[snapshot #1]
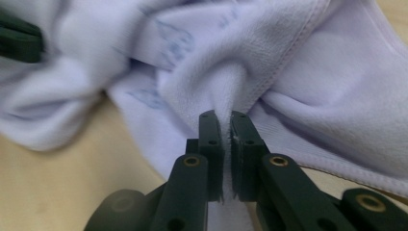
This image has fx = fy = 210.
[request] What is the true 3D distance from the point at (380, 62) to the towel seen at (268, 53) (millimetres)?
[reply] About 66 millimetres
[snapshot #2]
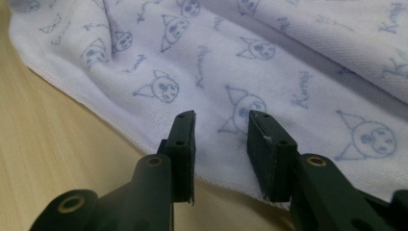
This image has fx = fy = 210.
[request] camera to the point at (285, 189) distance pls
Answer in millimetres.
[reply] About 75 millimetres
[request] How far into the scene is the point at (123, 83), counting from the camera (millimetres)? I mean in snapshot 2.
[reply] About 140 millimetres
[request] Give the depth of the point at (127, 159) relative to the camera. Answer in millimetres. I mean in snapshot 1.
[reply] About 145 millimetres
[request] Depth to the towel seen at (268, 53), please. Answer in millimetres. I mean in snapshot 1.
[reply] About 115 millimetres
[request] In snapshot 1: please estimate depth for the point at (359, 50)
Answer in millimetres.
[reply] About 132 millimetres
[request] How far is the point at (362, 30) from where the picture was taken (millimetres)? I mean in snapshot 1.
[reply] About 136 millimetres
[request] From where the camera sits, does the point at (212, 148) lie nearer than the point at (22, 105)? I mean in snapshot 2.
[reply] Yes
